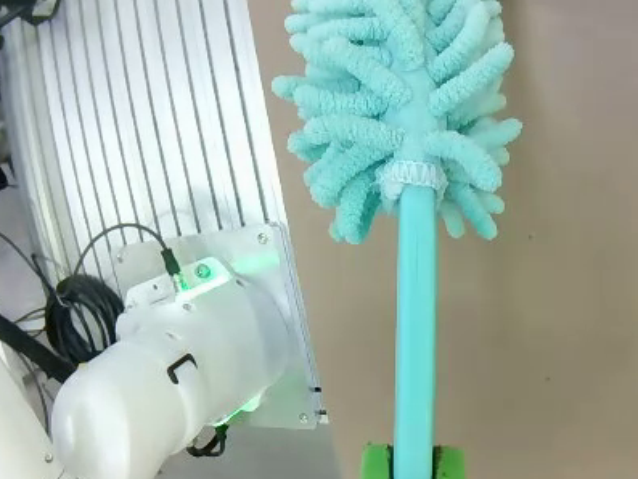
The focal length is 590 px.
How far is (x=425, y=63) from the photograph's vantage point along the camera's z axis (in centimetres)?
15.1

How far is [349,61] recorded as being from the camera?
152mm

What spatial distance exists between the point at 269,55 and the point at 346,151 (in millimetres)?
289

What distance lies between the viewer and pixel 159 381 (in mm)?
444

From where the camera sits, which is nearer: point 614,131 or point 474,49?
point 474,49

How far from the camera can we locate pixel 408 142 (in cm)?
14.5

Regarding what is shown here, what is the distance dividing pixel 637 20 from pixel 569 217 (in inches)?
5.22

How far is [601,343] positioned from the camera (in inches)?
14.11

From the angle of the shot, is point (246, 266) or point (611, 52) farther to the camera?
point (246, 266)

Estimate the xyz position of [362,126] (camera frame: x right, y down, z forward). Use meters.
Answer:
(0.011, -0.029, 0.148)

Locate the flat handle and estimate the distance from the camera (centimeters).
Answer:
(413, 311), 13.7 centimeters

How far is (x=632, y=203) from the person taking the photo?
327mm

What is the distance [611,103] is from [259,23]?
24.9 centimetres

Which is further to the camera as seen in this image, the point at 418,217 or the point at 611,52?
the point at 611,52

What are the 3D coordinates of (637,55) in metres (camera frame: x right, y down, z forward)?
(0.185, -0.115, 0.303)

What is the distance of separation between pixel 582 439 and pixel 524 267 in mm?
139

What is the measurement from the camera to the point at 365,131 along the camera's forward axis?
148 mm

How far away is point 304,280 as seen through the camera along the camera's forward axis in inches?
17.99
